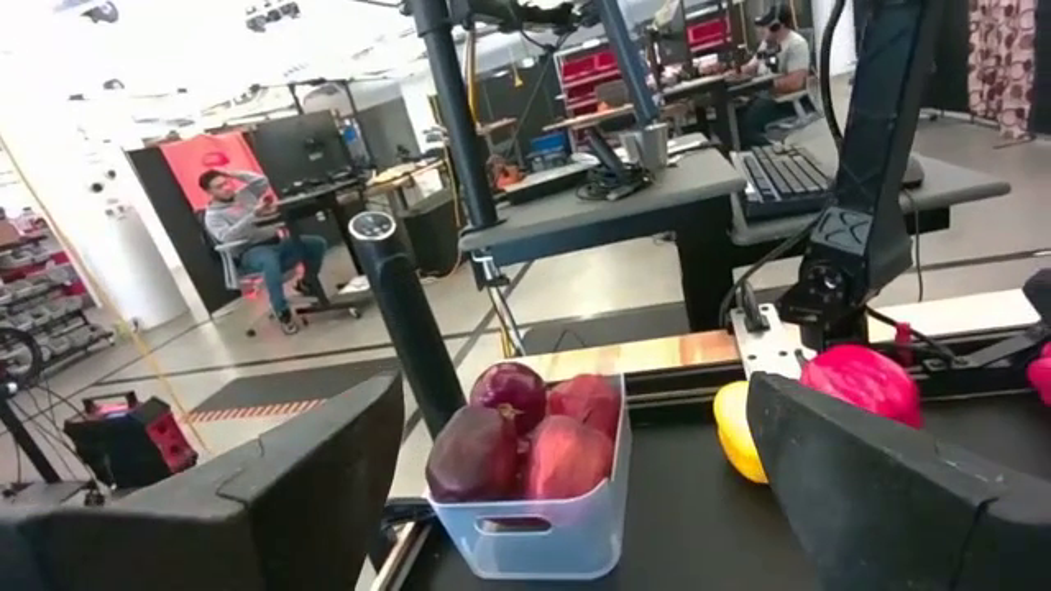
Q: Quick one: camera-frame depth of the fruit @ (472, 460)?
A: approx. 36.9 cm
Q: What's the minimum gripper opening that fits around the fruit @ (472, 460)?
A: approx. 6.1 cm
